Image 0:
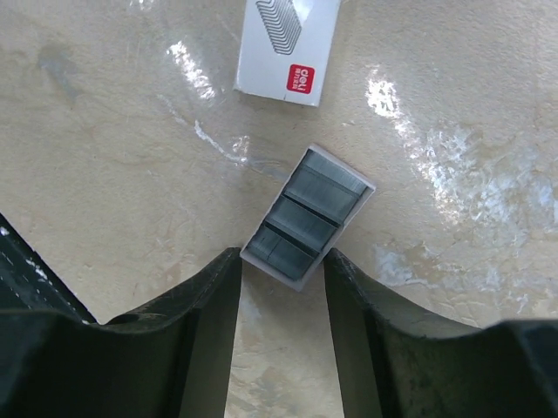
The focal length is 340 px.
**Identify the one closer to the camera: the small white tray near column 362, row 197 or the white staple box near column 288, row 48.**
the white staple box

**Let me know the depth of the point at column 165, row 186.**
0.148 m

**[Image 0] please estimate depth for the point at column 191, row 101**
0.136 m

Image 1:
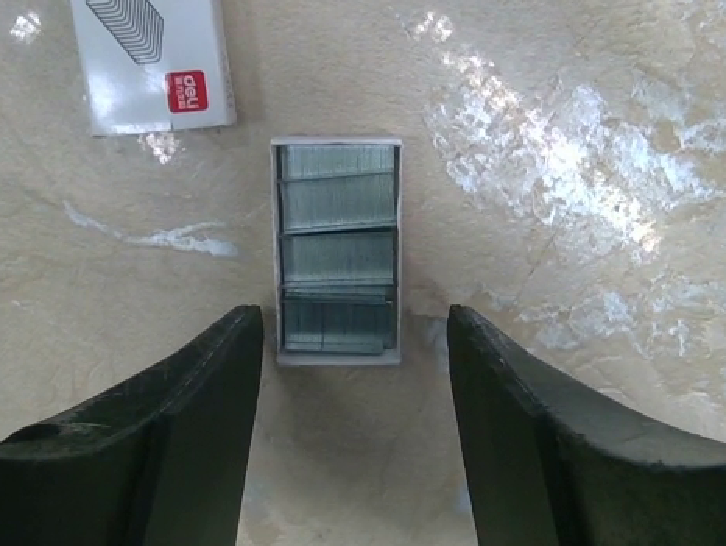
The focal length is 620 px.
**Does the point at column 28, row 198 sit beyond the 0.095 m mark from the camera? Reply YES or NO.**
YES

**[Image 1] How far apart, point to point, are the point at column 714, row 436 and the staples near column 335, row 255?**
0.114 m

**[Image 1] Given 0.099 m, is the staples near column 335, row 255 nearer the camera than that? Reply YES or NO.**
NO

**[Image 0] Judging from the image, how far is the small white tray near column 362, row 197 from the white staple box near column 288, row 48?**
0.064 m

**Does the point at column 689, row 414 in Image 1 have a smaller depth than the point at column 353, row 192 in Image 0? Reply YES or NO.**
NO

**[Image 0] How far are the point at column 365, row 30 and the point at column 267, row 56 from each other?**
0.039 m

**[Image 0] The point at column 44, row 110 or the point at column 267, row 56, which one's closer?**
the point at column 267, row 56

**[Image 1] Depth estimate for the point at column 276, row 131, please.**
0.147 m

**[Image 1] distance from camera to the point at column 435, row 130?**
0.147 m

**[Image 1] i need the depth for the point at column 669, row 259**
0.155 m

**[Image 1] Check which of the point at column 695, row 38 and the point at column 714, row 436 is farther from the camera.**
the point at column 714, row 436

